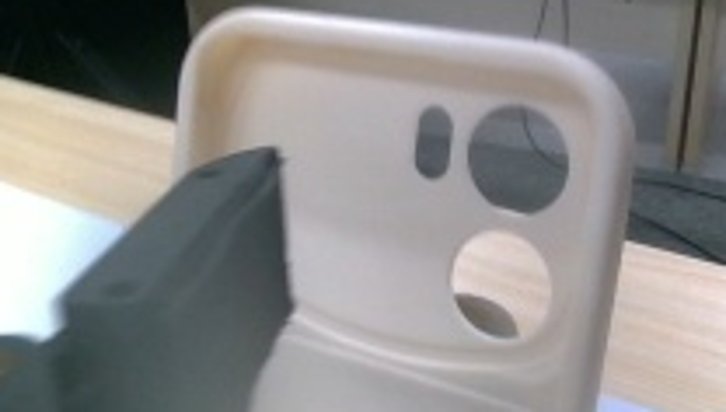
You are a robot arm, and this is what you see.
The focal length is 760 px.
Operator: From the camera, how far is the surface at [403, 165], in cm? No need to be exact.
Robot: About 13 cm.
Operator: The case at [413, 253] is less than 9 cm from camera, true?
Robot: No
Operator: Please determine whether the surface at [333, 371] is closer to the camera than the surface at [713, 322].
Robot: Yes
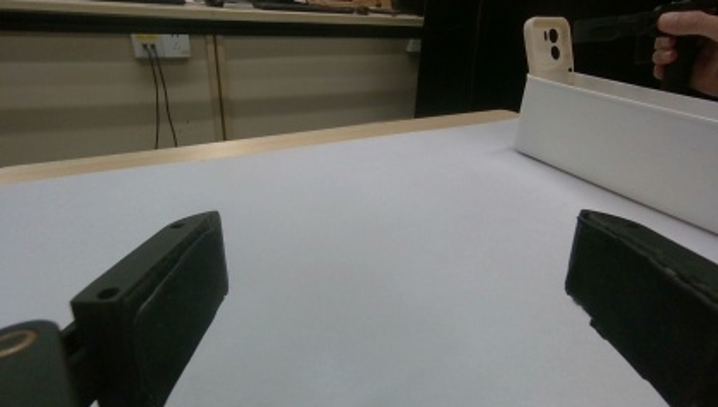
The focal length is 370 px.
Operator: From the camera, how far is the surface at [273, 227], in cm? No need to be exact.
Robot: About 29 cm.
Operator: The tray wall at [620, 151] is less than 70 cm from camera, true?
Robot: Yes
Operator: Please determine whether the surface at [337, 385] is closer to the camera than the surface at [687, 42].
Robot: Yes
